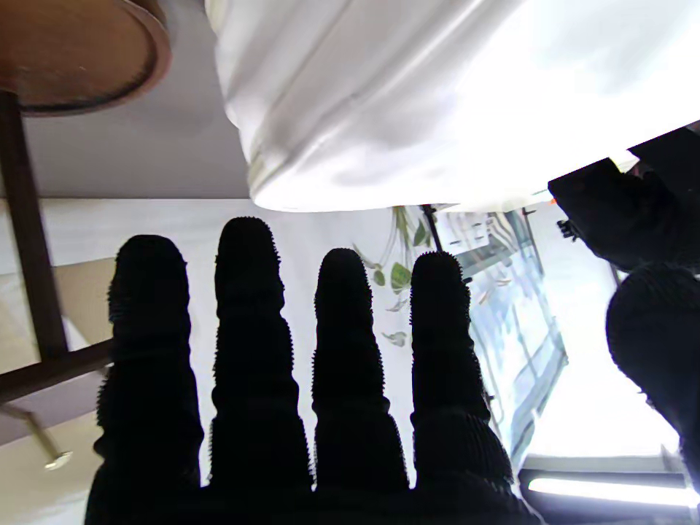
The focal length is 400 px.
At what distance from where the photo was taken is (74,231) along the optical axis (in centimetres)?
40.4

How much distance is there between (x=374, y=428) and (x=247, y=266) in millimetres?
53

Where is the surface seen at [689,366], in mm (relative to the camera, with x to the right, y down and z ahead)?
(52, 16, 64)

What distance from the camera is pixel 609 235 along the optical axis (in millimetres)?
226

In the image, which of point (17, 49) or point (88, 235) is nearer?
point (17, 49)

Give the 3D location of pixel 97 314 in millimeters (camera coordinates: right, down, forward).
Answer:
(-260, 54, 394)

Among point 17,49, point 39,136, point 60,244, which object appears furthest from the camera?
point 60,244

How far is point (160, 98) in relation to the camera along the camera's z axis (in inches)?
10.30

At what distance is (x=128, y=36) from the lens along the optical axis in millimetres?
187

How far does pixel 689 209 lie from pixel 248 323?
0.22 m

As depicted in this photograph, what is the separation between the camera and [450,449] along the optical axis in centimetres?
9.7

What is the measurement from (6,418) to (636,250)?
32.4 cm

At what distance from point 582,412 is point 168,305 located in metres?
4.26

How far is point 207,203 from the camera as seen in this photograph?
0.56 m

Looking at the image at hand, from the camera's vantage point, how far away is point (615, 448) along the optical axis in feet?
12.11

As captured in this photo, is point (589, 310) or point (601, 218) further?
point (589, 310)

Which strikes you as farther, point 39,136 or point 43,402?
point 39,136

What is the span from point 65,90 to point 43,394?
0.545 ft

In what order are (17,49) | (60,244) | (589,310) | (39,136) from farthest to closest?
(589,310), (60,244), (39,136), (17,49)

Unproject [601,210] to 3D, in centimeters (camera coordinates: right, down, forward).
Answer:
(13.4, -2.8, 22.1)

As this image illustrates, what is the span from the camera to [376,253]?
2.972 feet

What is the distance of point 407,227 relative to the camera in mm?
1070

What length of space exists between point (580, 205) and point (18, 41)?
0.959 ft
